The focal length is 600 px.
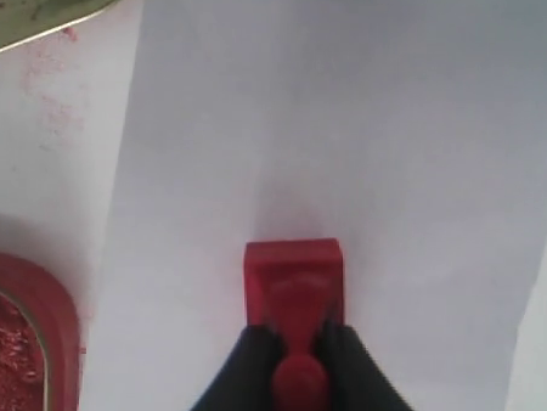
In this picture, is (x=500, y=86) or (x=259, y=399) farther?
(x=500, y=86)

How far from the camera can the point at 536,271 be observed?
0.584 feet

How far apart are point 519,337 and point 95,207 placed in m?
0.139

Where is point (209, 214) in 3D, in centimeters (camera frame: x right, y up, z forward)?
(-2.0, -0.3, 18.8)

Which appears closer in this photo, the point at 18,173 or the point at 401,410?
the point at 401,410

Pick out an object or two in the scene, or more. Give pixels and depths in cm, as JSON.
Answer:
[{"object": "white paper", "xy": [389, 128], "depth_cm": 17.4}, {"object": "red stamp", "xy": [294, 279], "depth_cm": 11.8}]

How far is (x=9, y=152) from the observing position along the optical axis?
191 millimetres

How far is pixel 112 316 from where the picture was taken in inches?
7.95

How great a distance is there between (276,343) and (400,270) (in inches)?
3.35

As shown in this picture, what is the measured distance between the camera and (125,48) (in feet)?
0.585

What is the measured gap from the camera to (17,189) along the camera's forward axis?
0.636 feet

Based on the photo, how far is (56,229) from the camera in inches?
7.69

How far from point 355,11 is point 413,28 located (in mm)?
17

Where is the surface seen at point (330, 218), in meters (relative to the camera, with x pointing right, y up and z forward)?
(0.017, -0.004, 0.183)

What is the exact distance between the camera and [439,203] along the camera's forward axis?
177mm

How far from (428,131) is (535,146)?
0.030m

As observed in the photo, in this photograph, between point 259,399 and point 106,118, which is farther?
point 106,118

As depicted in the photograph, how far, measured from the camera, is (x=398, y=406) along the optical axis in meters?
0.086
